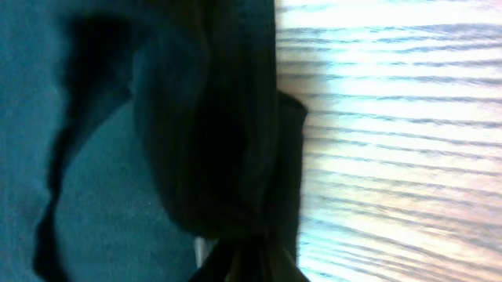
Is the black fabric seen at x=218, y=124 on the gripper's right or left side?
My answer: left.
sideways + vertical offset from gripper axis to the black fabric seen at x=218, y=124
The gripper should go 16 millimeters left and 24 millimeters up.
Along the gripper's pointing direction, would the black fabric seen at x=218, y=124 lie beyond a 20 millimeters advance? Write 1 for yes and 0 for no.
1
